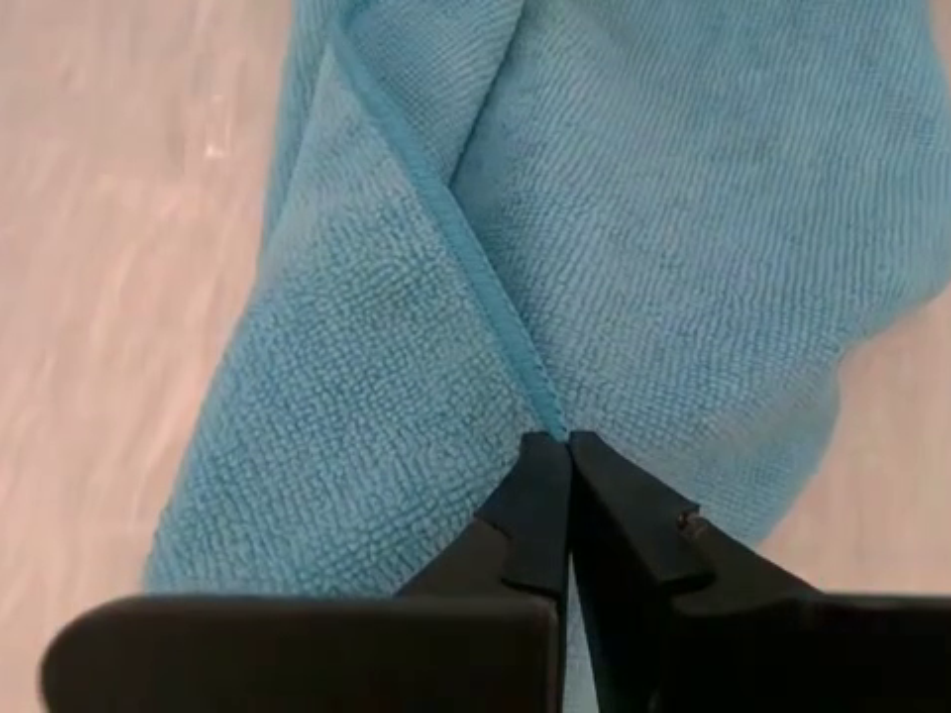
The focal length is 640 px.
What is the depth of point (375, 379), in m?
0.120
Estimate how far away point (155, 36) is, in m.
0.179
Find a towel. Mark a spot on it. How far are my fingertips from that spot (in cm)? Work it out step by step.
Where the fingertips would meet: at (566, 474), depth ≈ 11.0 cm
Towel: at (617, 197), depth ≈ 15.1 cm
Ahead = object depth - fingertip depth = 15.1 - 11.0 = 4.1 cm
Right of the fingertips ≈ 1.6 cm
Down from the fingertips ≈ -5.8 cm
Straight-line distance = √(ahead² + right² + down²) = √(4.1² + 1.6² + (-5.8)²) = 7.3 cm
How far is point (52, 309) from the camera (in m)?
0.160
